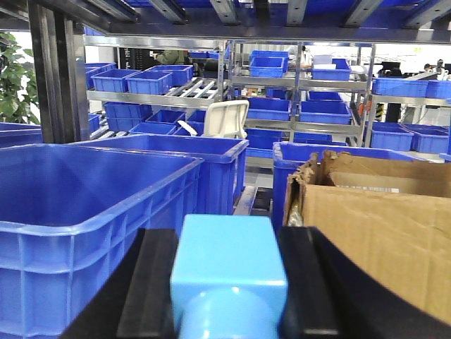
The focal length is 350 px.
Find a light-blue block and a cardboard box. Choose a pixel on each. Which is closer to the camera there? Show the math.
Light-blue block: pixel (229, 285), depth ≈ 8.6 cm
Cardboard box: pixel (390, 222), depth ≈ 32.4 cm
Depths: 8.6 < 32.4
Closer to the camera: light-blue block
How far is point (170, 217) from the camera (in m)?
0.464
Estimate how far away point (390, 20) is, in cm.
84.9
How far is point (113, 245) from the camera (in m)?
0.299
